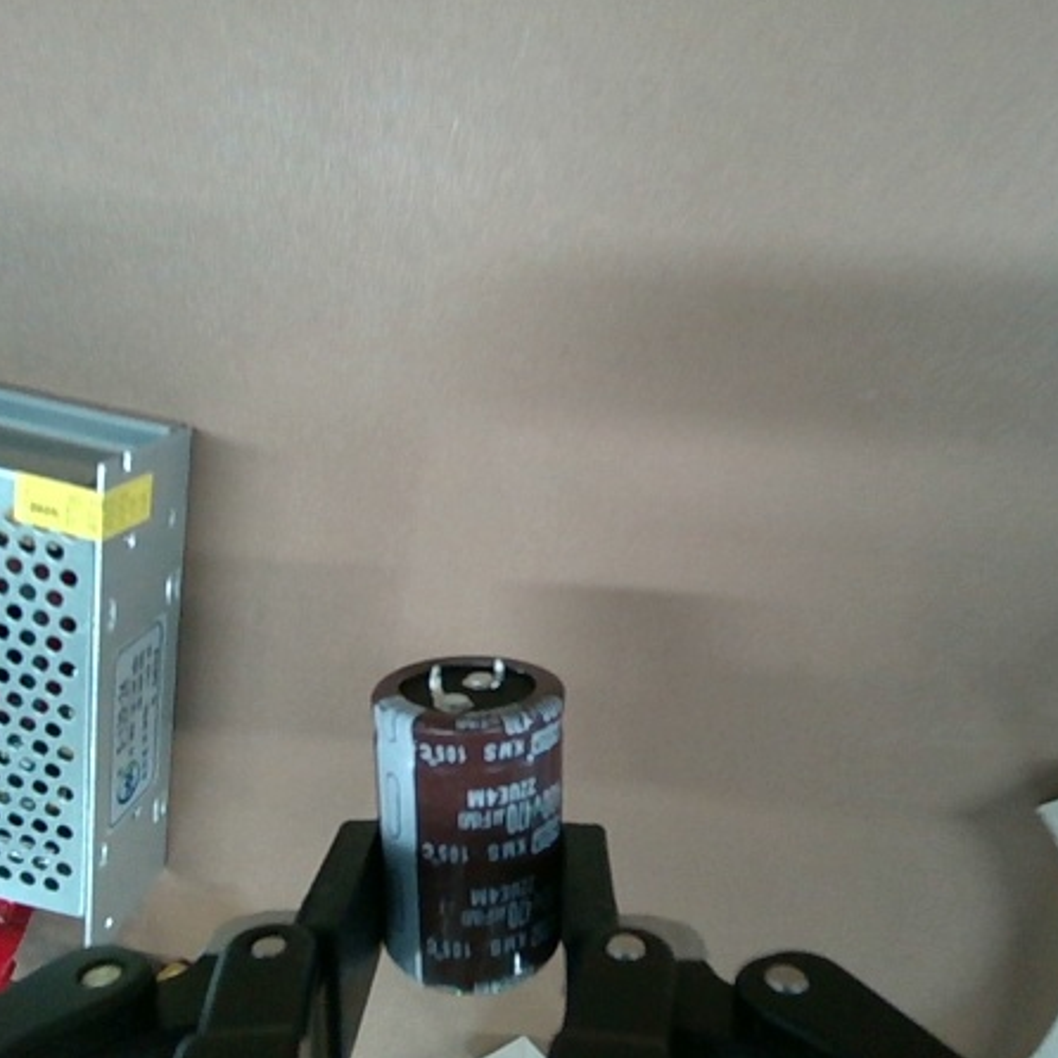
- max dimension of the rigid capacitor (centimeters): 5.2
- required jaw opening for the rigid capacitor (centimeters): 2.8
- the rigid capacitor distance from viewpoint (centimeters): 13.3
